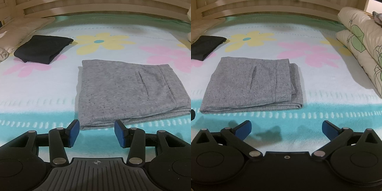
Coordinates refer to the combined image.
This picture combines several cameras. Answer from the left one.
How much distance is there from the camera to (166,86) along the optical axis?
0.276 metres

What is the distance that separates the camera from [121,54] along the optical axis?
0.522 meters

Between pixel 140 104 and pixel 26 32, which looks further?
pixel 26 32

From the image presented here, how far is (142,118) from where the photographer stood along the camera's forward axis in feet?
0.850

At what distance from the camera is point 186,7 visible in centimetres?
78.8

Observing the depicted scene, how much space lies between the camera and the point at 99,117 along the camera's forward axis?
24.2 centimetres

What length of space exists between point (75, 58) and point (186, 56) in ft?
1.745

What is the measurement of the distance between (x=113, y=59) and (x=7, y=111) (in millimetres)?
439

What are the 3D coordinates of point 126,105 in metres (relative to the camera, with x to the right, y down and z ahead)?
(0.060, 0.020, 0.252)

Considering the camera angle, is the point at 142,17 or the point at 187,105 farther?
the point at 142,17

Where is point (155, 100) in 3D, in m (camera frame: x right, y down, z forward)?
(0.125, 0.011, 0.251)

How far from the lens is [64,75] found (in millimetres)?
454

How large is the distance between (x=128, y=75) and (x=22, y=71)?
1.499 feet

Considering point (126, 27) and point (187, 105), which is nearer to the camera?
point (187, 105)

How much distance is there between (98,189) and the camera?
0.138 ft

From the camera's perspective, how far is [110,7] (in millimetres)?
958

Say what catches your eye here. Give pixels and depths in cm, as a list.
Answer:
- wooden headboard (98, 3): 94.8 cm
- blanket (29, 88): 42.6 cm
- grey pants (130, 91): 27.6 cm

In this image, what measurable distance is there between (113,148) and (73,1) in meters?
1.245
